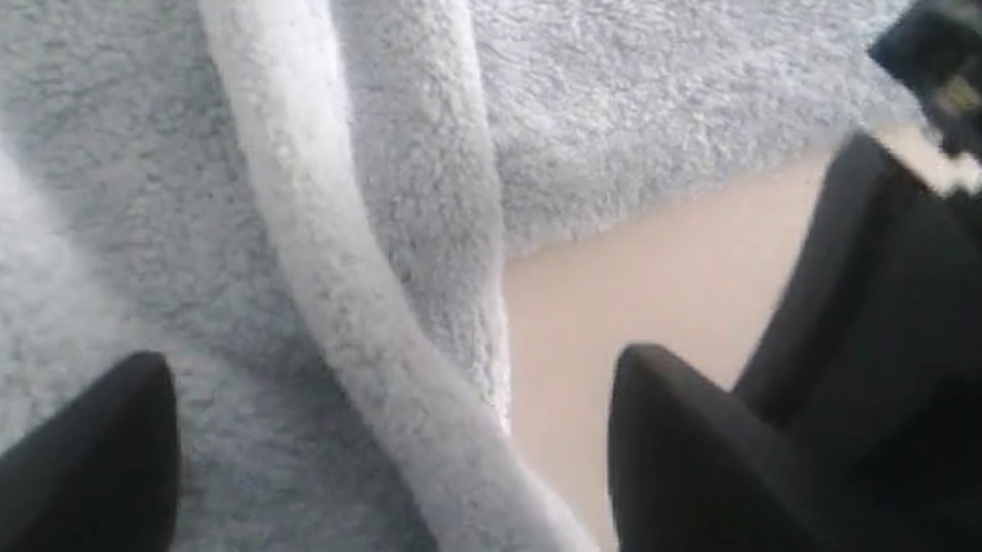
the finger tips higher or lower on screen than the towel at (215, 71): Lower.
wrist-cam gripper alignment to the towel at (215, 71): Left: 1.2 inches, then up: 1.4 inches.
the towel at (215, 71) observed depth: 6.2 inches.
